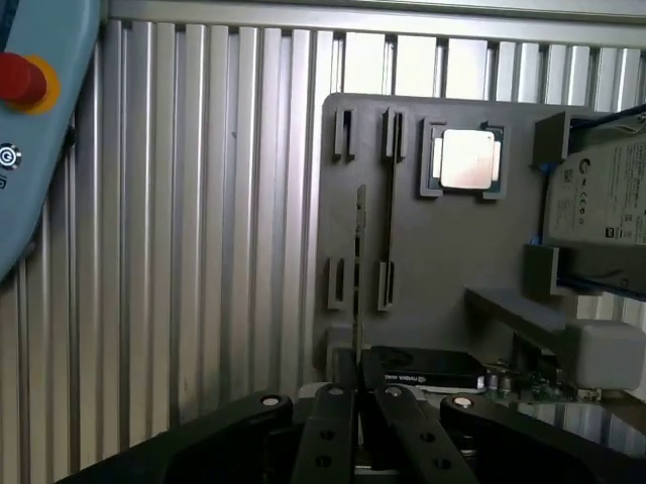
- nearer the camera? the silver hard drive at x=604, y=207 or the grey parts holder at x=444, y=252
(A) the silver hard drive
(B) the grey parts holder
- A
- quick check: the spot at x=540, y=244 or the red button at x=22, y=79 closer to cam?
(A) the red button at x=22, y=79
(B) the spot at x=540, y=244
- A
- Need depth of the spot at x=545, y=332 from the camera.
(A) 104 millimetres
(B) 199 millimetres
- B
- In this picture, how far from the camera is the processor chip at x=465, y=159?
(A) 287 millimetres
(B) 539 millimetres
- A
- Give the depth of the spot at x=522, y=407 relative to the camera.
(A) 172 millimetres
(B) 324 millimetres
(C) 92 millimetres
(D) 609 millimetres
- B
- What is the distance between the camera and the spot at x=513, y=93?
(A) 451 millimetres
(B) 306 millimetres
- B
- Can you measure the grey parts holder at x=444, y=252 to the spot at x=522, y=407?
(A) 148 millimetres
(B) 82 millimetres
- A
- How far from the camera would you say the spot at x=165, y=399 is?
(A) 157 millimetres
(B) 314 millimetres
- B
